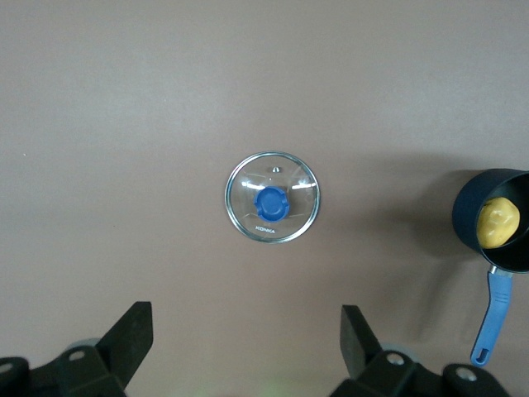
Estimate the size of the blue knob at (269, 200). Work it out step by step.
Actual size ~ 6.0 cm
Endpoints: (265, 187), (277, 220)
Size in the image = sqrt((277 - 265)**2 + (220 - 187)**2) = 35 px
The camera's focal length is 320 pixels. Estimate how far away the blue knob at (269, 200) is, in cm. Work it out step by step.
Distance = focal length * actual size / size in the image = 320 * 6.0 / 35 = 54.9 cm
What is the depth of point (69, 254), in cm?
62.6
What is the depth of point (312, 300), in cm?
63.3
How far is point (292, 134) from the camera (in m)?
0.568
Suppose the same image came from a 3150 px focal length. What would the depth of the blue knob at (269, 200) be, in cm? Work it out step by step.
Distance = focal length * actual size / size in the image = 3150 * 6.0 / 35 = 540.0 cm
